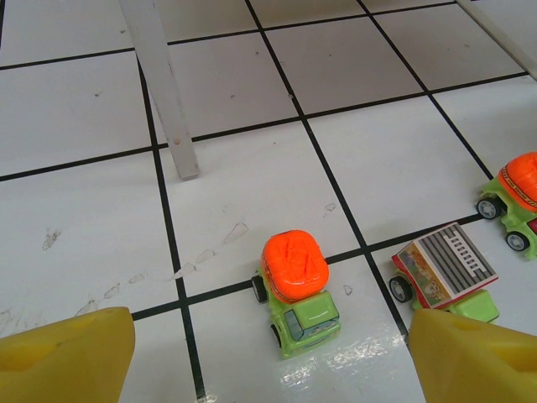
How far is the orange-topped green vehicle at (289, 280) in front of your fingers, counting only the direction they point? Answer: Approx. 1.6 inches
side-to-side offset of the orange-topped green vehicle at (289, 280) from fingertips Answer: Right 0.3 inches
